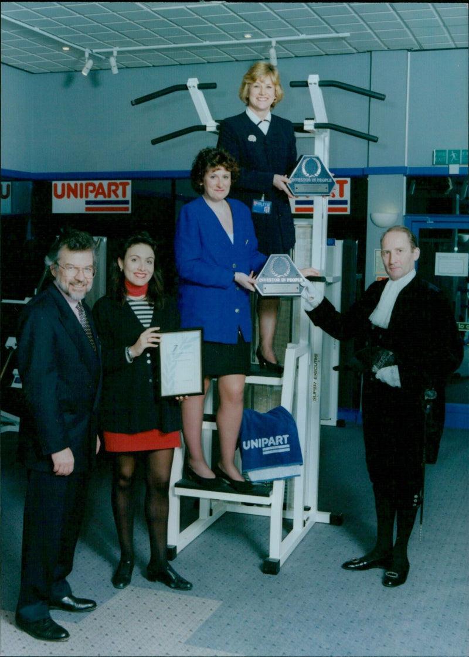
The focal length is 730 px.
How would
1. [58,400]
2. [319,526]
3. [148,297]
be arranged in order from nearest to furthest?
1. [58,400]
2. [148,297]
3. [319,526]

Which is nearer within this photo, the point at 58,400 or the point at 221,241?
the point at 58,400

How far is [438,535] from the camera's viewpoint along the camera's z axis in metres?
4.18

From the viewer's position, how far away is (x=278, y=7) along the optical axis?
5742 mm

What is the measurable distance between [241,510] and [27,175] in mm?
5224

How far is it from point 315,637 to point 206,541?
3.86ft

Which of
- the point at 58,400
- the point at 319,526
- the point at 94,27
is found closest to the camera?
the point at 58,400

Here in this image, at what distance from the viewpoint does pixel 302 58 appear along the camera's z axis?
285 inches

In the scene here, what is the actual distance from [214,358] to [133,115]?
507 cm

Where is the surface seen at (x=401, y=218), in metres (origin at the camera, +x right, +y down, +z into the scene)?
(1.62, -1.06, 7.07)

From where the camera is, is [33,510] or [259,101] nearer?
[33,510]

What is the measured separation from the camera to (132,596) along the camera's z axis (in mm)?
3273

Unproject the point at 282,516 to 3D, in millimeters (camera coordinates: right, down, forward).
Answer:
(289, 1119, 4371)

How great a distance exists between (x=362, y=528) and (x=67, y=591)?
185cm

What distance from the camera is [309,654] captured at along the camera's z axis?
2.82m

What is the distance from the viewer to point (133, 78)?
7793 mm

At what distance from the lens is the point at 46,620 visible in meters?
2.84

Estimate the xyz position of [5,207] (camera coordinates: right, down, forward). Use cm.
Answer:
(-254, -134, 812)

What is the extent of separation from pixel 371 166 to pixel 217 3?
7.58 ft

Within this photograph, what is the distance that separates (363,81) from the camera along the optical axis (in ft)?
23.2

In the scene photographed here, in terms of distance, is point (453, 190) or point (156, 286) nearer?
point (156, 286)

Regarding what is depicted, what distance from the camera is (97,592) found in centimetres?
333

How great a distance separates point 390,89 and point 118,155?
294 centimetres
